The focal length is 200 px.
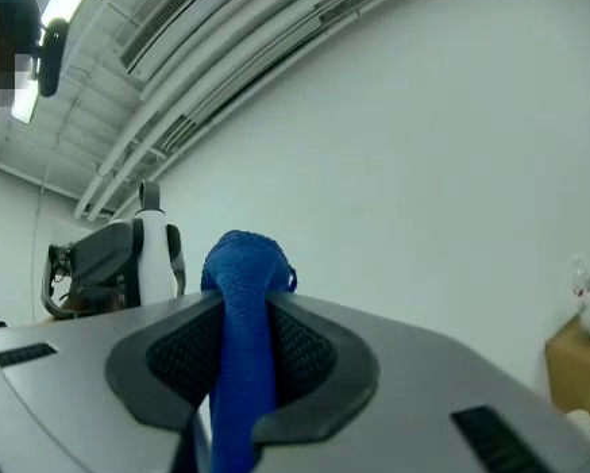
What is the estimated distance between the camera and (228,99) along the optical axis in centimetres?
129.1

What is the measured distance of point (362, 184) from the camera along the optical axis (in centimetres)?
87.3

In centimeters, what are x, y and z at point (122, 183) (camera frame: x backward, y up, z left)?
(-186.0, 57.3, 209.0)

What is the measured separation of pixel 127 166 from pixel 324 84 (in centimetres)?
177.5

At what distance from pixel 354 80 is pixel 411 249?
93.9 centimetres

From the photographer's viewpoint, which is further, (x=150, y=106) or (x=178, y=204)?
(x=178, y=204)

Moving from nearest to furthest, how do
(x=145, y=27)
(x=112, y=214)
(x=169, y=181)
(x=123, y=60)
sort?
(x=145, y=27), (x=123, y=60), (x=169, y=181), (x=112, y=214)

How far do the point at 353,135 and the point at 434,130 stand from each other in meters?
0.372

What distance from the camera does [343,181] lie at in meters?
0.911

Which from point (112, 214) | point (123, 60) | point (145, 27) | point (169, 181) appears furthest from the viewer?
point (112, 214)

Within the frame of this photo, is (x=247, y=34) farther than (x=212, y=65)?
No

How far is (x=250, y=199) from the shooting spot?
1.117 m

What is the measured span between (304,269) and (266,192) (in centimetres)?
45.7

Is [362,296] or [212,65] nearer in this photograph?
[362,296]

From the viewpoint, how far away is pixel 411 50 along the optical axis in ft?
2.699

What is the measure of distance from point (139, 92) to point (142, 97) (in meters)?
0.314

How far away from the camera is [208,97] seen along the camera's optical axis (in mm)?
1201

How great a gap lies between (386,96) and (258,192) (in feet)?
2.804

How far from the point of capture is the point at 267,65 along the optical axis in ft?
3.792

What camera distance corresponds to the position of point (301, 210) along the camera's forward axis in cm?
97.7

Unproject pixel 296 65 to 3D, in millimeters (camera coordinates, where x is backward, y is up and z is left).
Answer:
(-1159, 1211, -66)

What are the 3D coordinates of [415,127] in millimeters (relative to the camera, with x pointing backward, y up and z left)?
(-797, 453, -562)

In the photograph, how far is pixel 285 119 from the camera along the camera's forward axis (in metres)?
1.115
